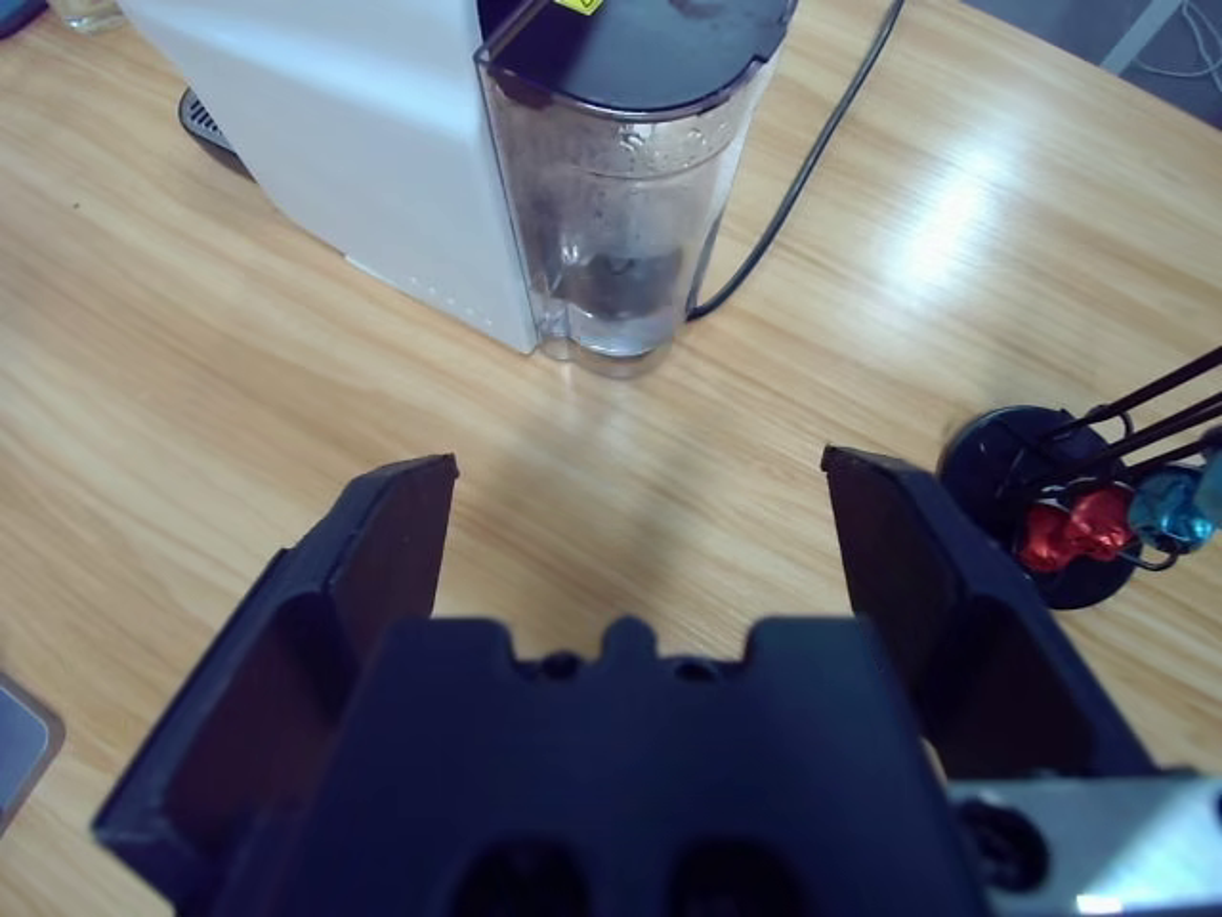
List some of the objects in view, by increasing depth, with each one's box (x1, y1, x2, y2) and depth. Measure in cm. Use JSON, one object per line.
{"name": "white coffee machine", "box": [124, 0, 794, 374], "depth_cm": 18.5}
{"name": "clear glass", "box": [479, 57, 775, 374], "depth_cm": 19.8}
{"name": "blue coffee capsule", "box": [1128, 466, 1214, 554], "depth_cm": 20.5}

